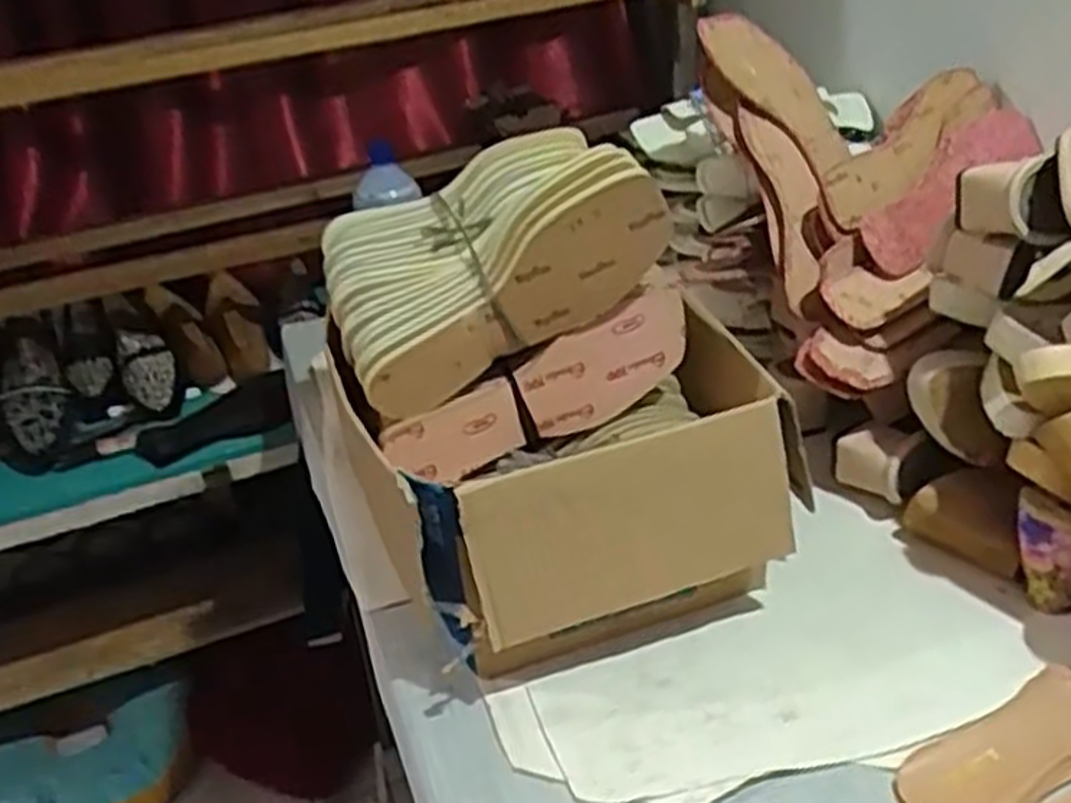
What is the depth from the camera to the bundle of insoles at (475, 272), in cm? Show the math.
Opposite edges: (340, 336), (660, 188)
Actual size parallel to the image plane: about 27.8 cm
Apparent size = sqrt((660 - 340)^2 + (336 - 188)^2) = 353 px
Focal length: about 1000 px
Depth = focal length * actual size / apparent size = 1000 * 27.8 / 353 = 78.8 cm
